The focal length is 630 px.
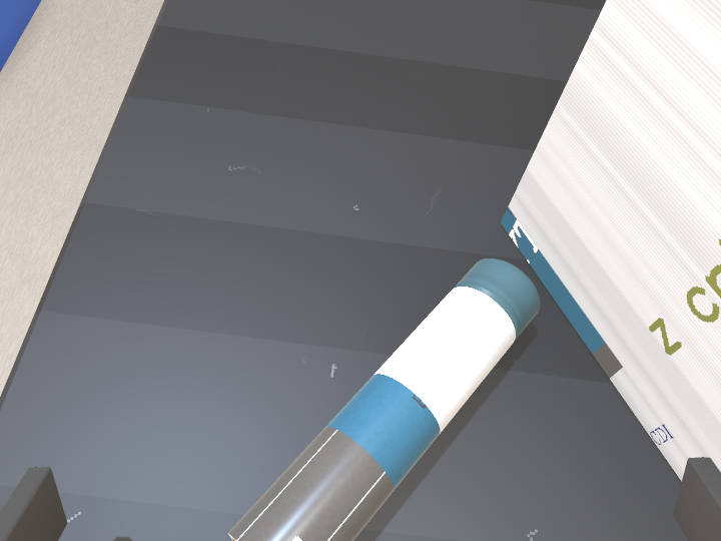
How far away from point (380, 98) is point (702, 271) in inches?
3.55

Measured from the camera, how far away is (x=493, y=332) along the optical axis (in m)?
0.11

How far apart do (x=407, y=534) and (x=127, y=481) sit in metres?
0.05

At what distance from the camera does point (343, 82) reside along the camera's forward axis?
15.9cm

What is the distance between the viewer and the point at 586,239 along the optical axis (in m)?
0.12

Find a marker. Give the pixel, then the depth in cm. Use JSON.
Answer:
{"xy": [396, 413], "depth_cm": 10.1}

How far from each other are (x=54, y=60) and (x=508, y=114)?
4.339 feet

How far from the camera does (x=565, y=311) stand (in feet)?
0.42

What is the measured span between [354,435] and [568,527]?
4.2cm

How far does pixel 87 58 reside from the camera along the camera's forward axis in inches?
49.61

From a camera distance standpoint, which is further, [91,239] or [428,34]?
[428,34]

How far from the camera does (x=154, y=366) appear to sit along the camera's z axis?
0.385 feet

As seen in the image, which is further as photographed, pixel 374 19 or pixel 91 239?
pixel 374 19

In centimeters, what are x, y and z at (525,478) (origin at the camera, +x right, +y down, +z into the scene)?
(2.9, 3.7, 11.2)

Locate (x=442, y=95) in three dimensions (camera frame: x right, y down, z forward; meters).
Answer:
(0.021, -0.044, 0.160)

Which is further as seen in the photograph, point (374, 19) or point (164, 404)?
point (374, 19)

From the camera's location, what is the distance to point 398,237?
13.7 centimetres

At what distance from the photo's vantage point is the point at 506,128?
0.16 meters
